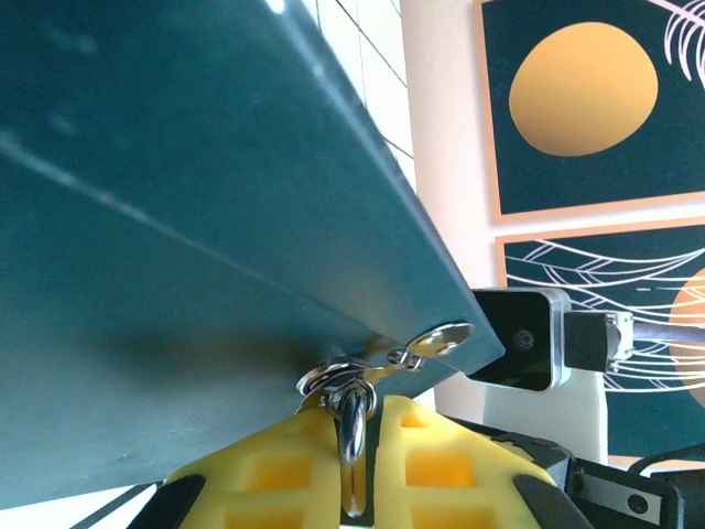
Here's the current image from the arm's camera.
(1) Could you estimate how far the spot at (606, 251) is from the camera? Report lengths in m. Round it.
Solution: Maybe 0.59m.
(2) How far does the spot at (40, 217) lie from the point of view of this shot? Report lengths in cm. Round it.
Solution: I'd say 4cm.
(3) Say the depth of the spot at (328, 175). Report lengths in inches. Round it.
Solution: 2in.
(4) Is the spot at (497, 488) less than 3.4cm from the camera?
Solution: no
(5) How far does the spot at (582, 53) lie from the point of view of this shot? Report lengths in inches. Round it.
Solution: The spot at (582, 53) sits about 23in away.
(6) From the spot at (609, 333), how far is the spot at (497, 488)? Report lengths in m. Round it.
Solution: About 0.14m.
